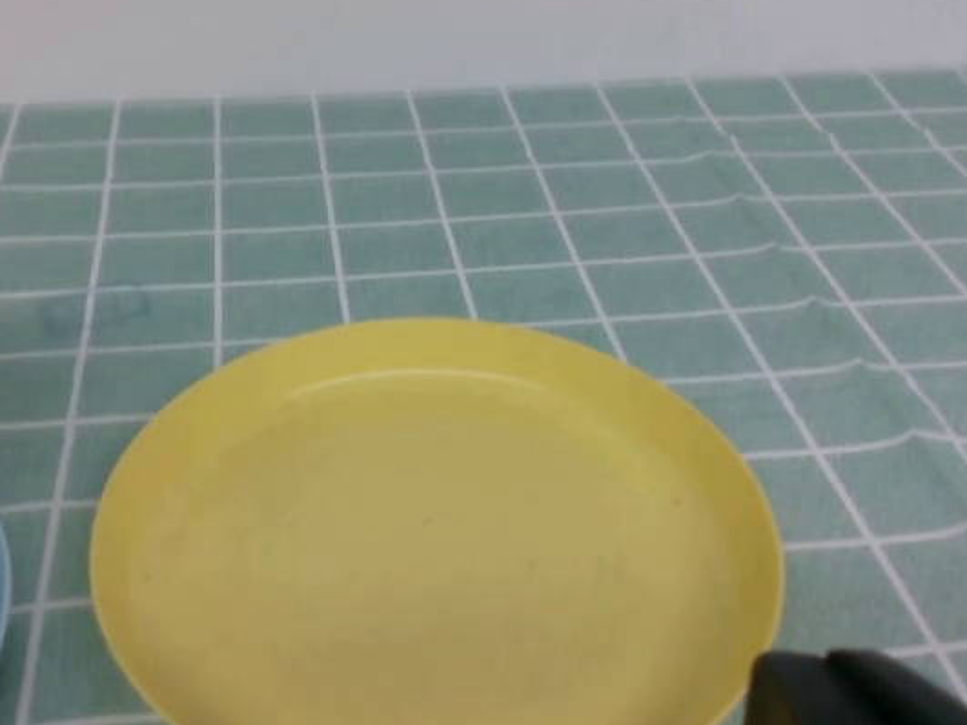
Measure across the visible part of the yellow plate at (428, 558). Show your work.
True span: about 18.6 cm
Opposite edges: (90, 572), (783, 572)
Span in pixels = 783 - 90 = 693 px
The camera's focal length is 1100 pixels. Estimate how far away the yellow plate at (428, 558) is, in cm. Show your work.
Distance = focal length * true span / span in pixels = 1100 * 18.6 / 693 = 29.5 cm
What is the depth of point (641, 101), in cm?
52.9
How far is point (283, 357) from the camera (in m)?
0.37
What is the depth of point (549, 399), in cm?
36.9
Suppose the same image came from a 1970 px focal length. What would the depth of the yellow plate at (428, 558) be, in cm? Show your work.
Distance = focal length * true span / span in pixels = 1970 * 18.6 / 693 = 52.9 cm
